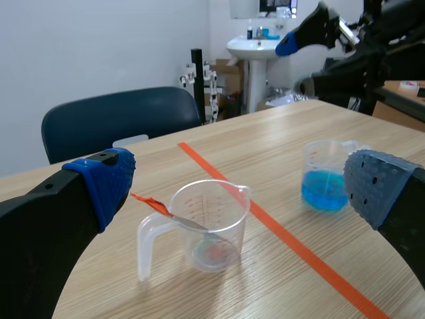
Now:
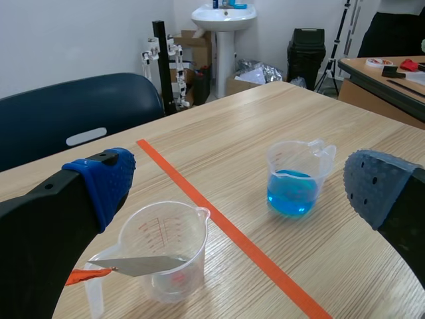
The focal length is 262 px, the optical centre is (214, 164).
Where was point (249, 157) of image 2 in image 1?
[283, 160]
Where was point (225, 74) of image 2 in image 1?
[256, 99]
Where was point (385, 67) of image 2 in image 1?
[420, 89]
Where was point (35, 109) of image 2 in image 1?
[90, 114]
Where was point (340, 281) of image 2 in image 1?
[376, 269]
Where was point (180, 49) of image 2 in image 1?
[214, 74]
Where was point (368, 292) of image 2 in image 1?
[405, 281]
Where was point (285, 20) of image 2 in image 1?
[316, 50]
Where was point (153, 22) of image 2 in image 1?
[192, 50]
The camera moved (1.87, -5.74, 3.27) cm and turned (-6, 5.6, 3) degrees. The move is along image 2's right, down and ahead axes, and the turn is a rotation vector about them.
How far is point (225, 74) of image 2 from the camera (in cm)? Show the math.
In image 1: (256, 99)
Lens distortion: small
Without the rotation = (256, 99) rotated by (6, -5.6, -3) degrees = (227, 68)
Disparity in y = 68 - 74 = -6 px, too small to triangulate
Estimated depth ~ 254.1 cm
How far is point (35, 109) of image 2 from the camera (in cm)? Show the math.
In image 1: (90, 114)
Lens distortion: small
Without the rotation = (90, 114) rotated by (6, -5.6, -3) degrees = (50, 89)
Disparity in y = 89 - 109 = -20 px
Pixels from centre = 89 - 164 = -75 px
Depth = (focal length * move down - pixels from centre * move ahead) / disparity = (262 * (-5.74) - (-75) * 3.27) / (-20) = (-1503.88 - (-245.25)) / (-20) = -1258.63 / (-20) = 62.9 cm
